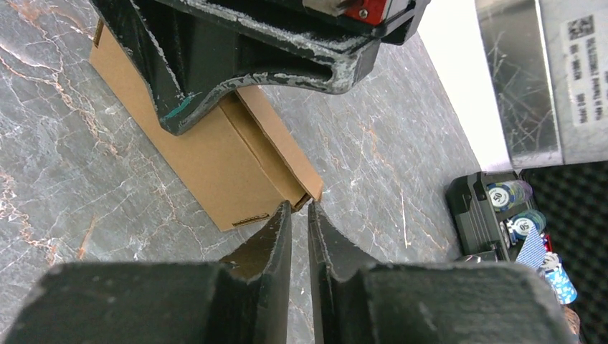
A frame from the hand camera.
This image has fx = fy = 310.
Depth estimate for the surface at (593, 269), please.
0.462 m
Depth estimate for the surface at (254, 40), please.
0.091 m
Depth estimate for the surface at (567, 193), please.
0.481 m
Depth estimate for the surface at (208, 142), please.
0.158 m
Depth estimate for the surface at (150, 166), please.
0.189 m
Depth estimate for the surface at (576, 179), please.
0.472 m
